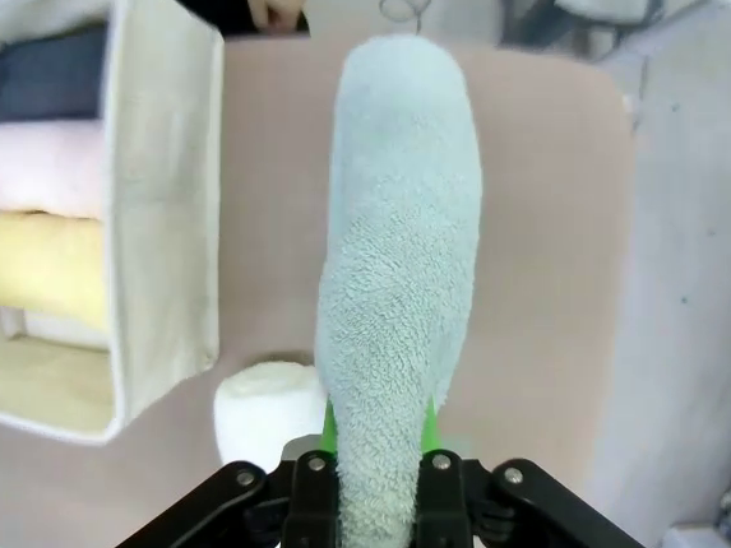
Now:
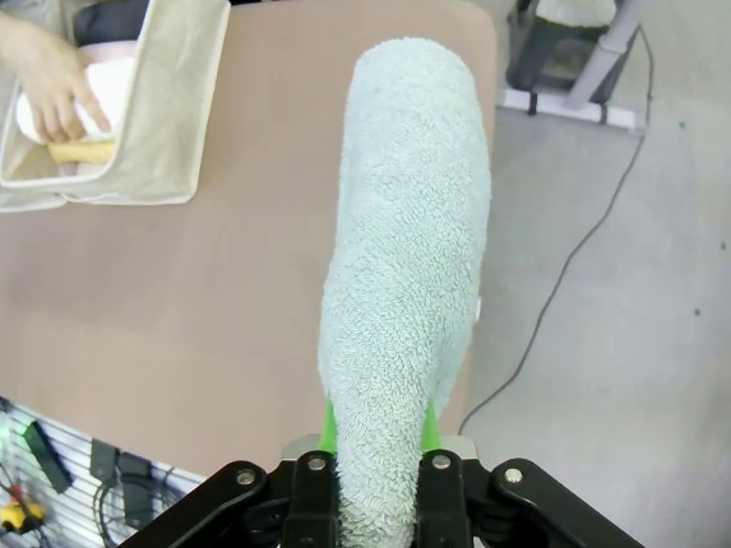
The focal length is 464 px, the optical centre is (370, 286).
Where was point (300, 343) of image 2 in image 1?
hidden
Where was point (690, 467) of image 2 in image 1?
[675, 444]
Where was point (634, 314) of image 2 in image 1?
[626, 306]
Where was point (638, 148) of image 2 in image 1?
[633, 133]
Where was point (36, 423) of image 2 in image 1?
hidden
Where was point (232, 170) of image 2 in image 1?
[269, 321]
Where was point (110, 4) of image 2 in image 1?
[26, 49]
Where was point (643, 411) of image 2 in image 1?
[633, 398]
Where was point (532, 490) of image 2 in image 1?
on the gripper
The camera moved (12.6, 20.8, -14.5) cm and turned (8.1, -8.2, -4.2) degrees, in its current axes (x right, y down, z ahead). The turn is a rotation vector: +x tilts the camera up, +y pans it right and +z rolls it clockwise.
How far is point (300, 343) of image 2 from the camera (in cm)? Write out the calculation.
Match in image 1: hidden, so can't triangulate
Depth by eye ≈ 49.2 cm
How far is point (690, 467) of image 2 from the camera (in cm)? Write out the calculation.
Match in image 1: (675, 444)
Lens distortion: too large to triangulate
Depth by eye ≈ 120.5 cm
